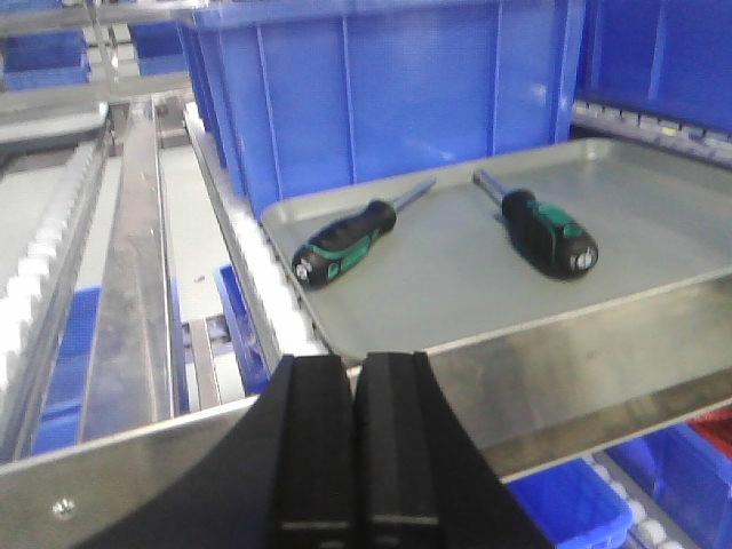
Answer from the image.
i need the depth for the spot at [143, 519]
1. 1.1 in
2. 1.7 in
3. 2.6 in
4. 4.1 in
3
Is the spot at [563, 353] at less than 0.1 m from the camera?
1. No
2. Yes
1
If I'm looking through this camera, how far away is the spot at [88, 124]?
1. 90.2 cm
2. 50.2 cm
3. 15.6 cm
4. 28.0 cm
1
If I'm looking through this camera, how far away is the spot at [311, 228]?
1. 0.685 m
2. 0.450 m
2
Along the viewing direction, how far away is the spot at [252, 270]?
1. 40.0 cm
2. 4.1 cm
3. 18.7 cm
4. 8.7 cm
1
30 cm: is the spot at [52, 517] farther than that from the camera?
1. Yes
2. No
2
